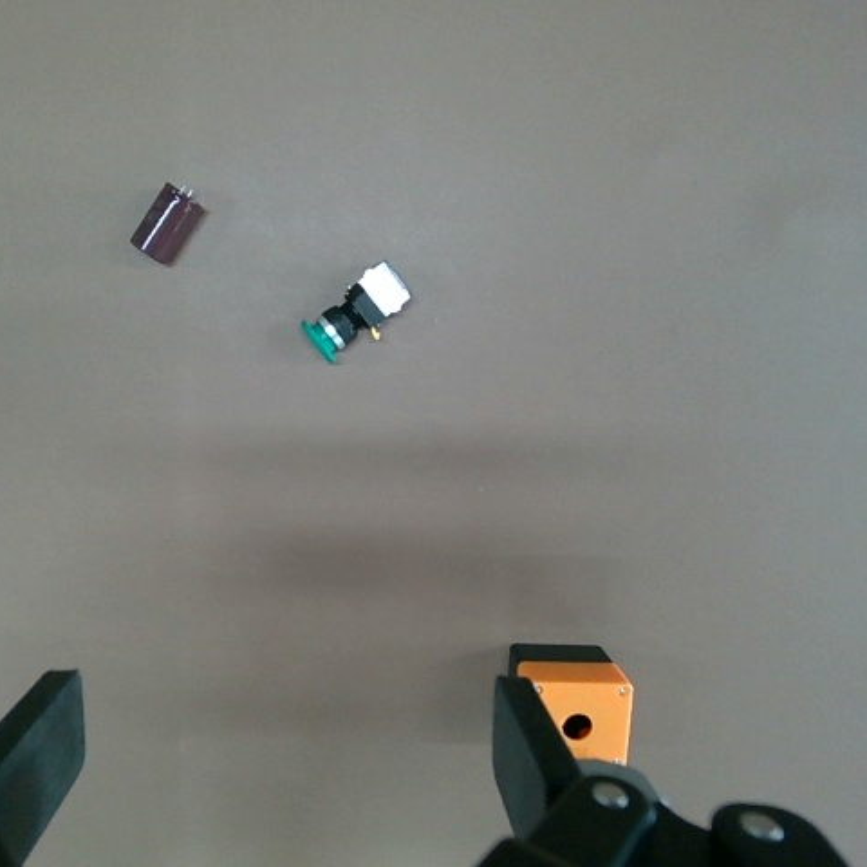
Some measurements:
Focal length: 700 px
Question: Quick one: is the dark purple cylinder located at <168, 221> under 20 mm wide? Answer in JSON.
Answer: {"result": false}

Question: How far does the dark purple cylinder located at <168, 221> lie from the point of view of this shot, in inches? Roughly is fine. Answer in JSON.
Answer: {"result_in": 20}

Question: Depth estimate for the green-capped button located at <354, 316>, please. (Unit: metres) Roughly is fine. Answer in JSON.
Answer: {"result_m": 0.51}

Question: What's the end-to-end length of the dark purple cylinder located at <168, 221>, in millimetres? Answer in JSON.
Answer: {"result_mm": 53}

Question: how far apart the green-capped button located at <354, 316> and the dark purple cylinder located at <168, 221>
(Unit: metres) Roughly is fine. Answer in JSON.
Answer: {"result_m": 0.15}

